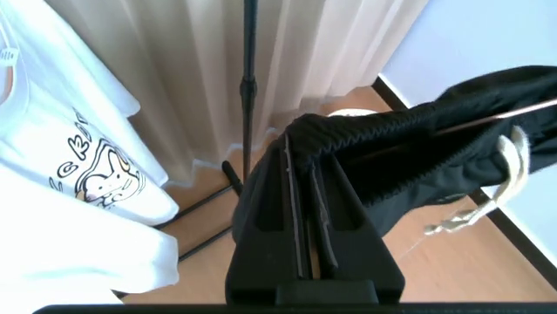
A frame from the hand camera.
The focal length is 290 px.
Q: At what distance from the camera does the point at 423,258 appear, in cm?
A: 129.5cm
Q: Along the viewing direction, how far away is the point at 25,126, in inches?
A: 13.2in
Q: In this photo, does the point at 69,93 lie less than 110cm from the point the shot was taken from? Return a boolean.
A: true
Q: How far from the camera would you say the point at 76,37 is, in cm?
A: 47.9cm
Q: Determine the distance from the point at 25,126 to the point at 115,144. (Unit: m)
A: 0.250m
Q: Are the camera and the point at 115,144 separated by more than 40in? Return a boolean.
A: false
